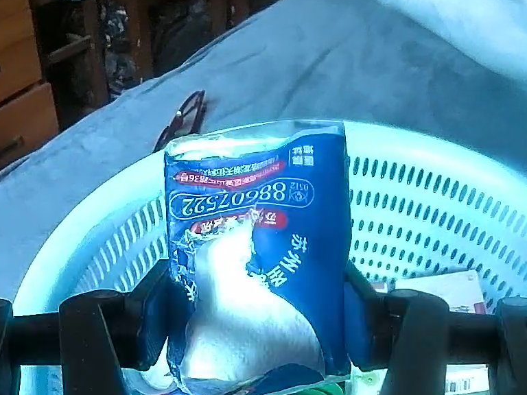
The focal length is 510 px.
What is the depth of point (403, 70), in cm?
72.1
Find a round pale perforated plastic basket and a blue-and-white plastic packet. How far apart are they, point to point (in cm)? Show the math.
Round pale perforated plastic basket: pixel (434, 206), depth ≈ 39.0 cm
Blue-and-white plastic packet: pixel (259, 224), depth ≈ 12.2 cm
Gap in the image plane ≈ 14.0 cm
Depth gap = 39.0 − 12.2 = 26.8 cm
Straight-line distance = √(gap in the image plane² + depth gap²) = √(14.0² + 26.8²) = 30.2 cm
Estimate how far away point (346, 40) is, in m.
0.794
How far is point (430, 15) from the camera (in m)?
0.836
